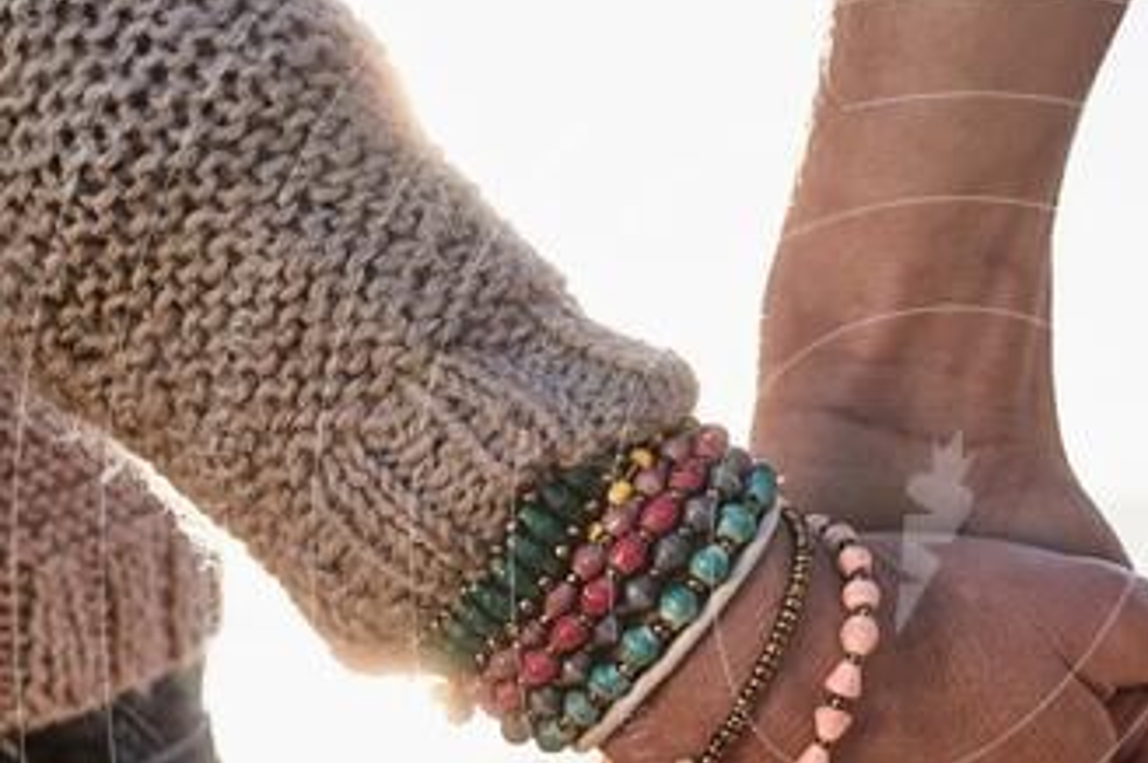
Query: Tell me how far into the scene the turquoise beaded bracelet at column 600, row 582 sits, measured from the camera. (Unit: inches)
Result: 35.9
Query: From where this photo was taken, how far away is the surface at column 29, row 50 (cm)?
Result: 86.0
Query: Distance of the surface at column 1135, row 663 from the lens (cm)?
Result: 104.7
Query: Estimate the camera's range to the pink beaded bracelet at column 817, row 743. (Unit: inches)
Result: 37.7
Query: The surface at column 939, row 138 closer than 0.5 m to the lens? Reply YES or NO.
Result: NO.
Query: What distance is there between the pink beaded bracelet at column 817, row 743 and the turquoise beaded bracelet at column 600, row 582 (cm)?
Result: 6.7
